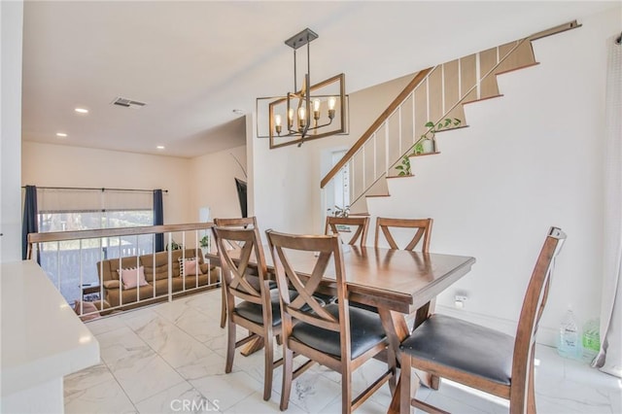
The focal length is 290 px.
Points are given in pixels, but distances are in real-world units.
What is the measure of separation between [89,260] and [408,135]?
644 cm

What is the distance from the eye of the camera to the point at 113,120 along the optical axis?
4.14 meters

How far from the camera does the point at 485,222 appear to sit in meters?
2.59

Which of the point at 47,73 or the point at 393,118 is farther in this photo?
the point at 393,118

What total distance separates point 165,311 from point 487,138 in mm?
3615

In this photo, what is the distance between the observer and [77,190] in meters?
5.71

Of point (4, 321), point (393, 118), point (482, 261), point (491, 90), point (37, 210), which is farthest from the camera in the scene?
point (37, 210)

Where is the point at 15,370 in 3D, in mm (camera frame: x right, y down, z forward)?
(-421, 233, 411)

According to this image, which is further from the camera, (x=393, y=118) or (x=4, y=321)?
(x=393, y=118)

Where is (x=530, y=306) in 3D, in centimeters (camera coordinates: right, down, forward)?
(85, 39, 112)

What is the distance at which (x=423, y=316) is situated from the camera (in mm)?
1822

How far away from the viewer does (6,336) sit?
49 cm

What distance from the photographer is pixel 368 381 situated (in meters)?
1.90

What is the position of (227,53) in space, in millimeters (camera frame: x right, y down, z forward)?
(-699, -1288, 2430)

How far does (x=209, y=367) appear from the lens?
6.73ft

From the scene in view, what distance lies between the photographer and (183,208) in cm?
732

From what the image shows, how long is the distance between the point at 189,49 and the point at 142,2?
535 mm

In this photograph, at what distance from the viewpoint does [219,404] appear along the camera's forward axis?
168 centimetres

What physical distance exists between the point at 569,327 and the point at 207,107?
4.23 meters

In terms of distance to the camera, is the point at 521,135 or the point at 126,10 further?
the point at 521,135

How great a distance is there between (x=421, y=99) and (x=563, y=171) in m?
2.07

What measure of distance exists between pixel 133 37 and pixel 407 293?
2.57 m

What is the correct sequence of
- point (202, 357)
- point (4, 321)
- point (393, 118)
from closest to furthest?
point (4, 321) < point (202, 357) < point (393, 118)
